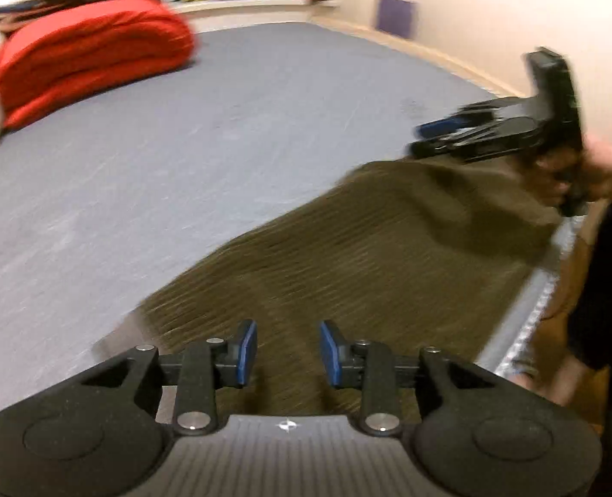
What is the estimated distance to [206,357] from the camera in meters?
0.09

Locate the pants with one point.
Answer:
[364, 255]

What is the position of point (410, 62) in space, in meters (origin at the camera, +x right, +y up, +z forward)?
(0.432, 0.755, 1.117)

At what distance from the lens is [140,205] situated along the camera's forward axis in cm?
40.7

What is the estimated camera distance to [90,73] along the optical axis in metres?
0.59

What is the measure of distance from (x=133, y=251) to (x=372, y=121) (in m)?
0.54

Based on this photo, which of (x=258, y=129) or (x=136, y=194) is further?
(x=258, y=129)

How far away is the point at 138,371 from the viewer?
0.249 feet

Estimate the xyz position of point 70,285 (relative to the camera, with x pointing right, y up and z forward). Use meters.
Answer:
(-0.272, -0.043, 0.301)

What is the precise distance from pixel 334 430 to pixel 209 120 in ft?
2.10

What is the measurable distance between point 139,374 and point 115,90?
3.053ft

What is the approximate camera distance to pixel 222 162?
49.0 cm

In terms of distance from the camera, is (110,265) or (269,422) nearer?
(269,422)

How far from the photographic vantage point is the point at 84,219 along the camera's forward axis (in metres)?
0.38

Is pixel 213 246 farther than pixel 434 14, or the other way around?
pixel 434 14

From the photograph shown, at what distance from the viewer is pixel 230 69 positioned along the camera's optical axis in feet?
2.74

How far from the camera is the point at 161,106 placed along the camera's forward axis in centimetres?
64.0

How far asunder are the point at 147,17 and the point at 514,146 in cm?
83.2
